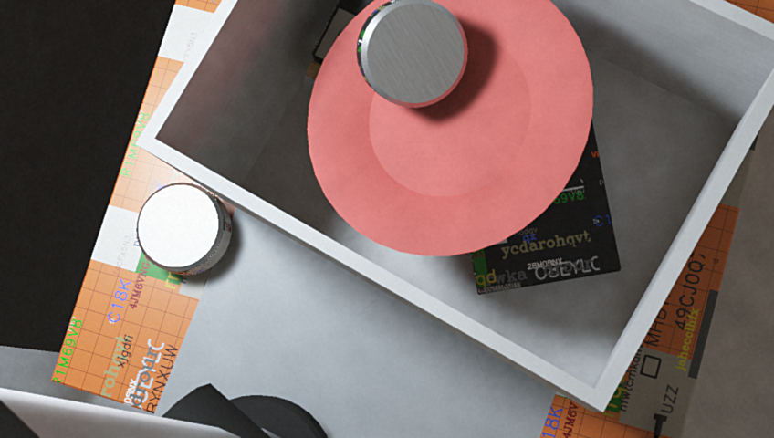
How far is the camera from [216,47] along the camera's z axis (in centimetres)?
84.9

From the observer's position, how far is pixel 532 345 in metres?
0.97

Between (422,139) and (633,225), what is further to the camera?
(633,225)

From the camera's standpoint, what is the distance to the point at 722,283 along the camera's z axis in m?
1.59

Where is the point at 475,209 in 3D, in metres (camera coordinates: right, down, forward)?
(0.070, -0.007, 0.849)

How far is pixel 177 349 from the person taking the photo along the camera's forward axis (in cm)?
102.7

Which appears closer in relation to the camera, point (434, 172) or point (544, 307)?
point (434, 172)

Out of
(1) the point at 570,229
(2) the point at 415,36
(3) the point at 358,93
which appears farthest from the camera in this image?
(1) the point at 570,229

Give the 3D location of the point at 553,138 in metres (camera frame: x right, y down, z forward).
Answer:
(0.129, -0.062, 0.837)

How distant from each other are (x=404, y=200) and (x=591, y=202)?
196 mm

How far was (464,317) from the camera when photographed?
0.77 meters

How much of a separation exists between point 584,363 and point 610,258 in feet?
0.32

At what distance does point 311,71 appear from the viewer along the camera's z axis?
96.3 cm

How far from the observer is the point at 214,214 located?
100.7 centimetres

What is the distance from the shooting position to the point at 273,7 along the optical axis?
906 millimetres

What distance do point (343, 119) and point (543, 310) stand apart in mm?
253

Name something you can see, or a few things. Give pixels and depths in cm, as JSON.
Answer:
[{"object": "plate", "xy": [459, 140], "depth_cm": 87.2}]

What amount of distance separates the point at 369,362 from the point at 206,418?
0.20 m
